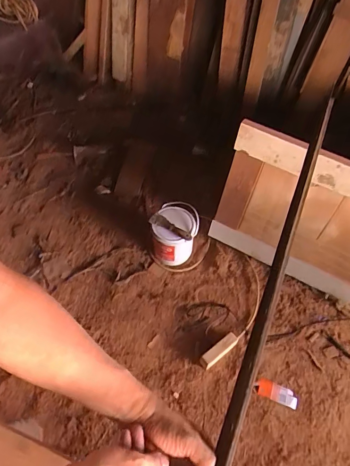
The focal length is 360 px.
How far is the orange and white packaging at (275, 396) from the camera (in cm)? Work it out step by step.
Opposite edges: (254, 384), (297, 403)
Physical size ≈ 16.7 cm
Size in the image = √((297 − 254)² + (403 − 384)²) = 47 px
Depth = focal length × physical size ÷ size in the image = 360 × 16.7 ÷ 47 = 127.9 cm
